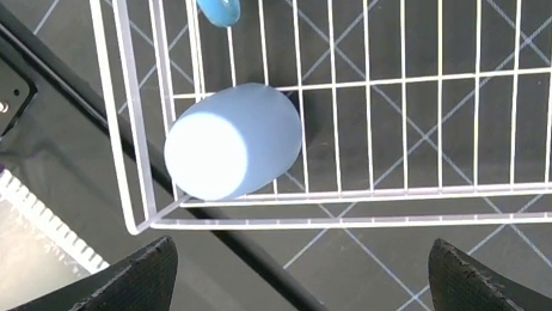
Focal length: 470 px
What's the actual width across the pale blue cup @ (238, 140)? Around 6.3 centimetres, I'd say.
